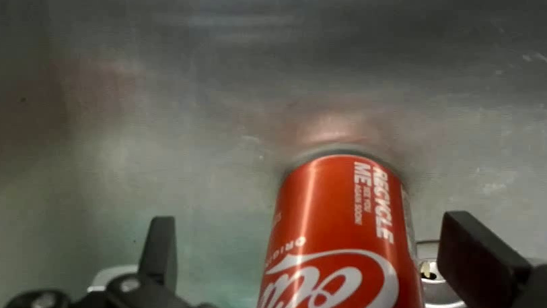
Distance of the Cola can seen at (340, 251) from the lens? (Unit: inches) Maybe 6.5in.
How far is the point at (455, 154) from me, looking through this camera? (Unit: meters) 0.207m or so.
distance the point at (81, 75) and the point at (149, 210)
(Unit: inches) 3.1in
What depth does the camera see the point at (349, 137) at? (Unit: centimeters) Roughly 20.8cm from the viewpoint.
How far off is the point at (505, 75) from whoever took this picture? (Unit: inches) Close to 7.4in.
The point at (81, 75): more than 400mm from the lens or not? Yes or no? no
